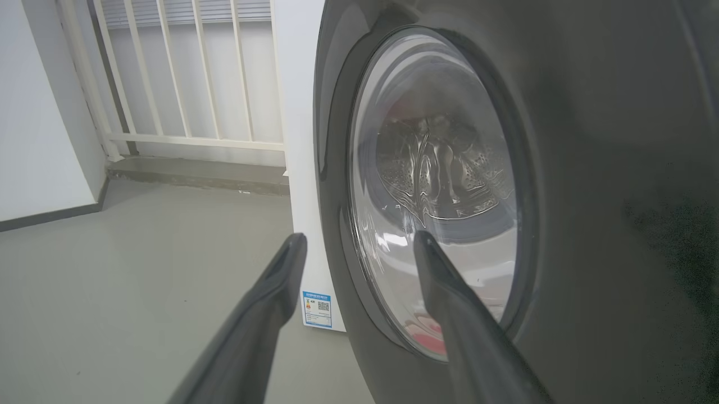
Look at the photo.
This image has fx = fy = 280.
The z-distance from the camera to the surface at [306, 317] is 24.9 inches.
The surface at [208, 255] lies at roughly 35.6 inches from the camera.
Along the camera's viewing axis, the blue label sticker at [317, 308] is 24.2 inches out.
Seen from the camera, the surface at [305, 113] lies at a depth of 16.6 inches.
